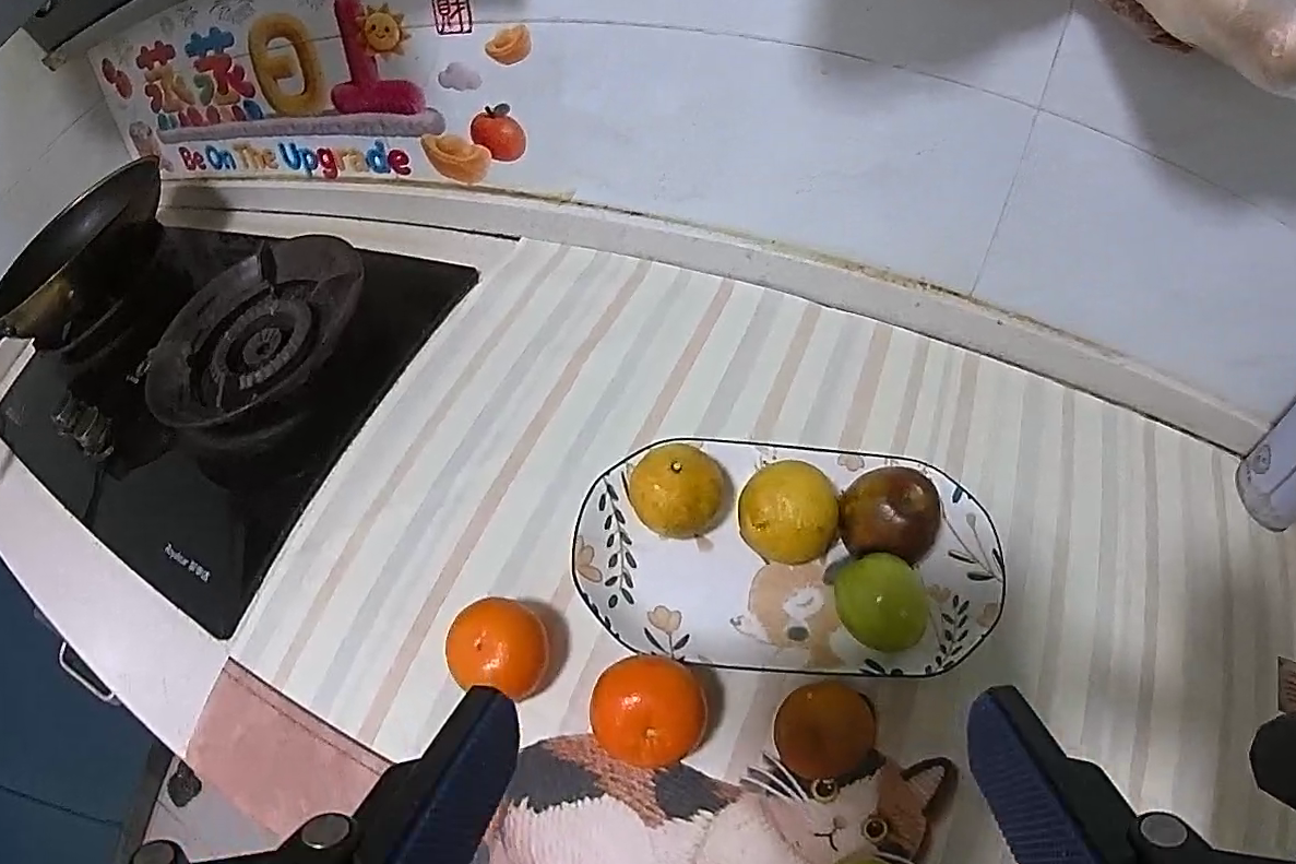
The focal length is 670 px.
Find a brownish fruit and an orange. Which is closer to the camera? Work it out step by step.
Brownish fruit: at (889, 508), depth ≈ 40.1 cm
Orange: at (646, 705), depth ≈ 34.0 cm
Comparison: 34.0 < 40.1
Closer: orange
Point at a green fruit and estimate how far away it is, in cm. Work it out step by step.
Pixel: (877, 592)
Opposite edges: (866, 555), (898, 651)
Span in the image = √((898 - 866)² + (651 - 555)²) = 101 px
True span ≈ 6.0 cm
Distance = focal length · true span / span in the image = 670 · 6.0 / 101 = 39.8 cm
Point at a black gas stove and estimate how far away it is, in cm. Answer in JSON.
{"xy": [198, 414], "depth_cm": 44.3}
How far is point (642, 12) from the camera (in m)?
0.394
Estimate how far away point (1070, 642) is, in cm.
42.4
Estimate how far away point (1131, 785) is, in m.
0.371
